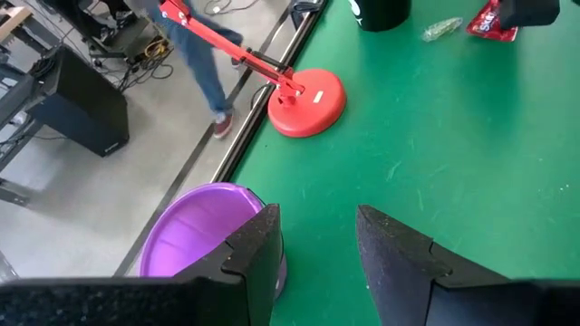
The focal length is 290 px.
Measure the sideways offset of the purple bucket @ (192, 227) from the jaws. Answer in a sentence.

Measured left/right from the fingertips, the purple bucket @ (192, 227) sits 14.5cm left.

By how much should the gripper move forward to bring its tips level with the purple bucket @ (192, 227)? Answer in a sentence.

In the gripper's forward direction, the gap from the tips to the purple bucket @ (192, 227) measures 24.3cm.

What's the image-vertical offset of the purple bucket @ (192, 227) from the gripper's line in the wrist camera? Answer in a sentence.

Measured in the wrist cam image, the purple bucket @ (192, 227)'s vertical distance from the end effector's aim line is 15.6cm down.

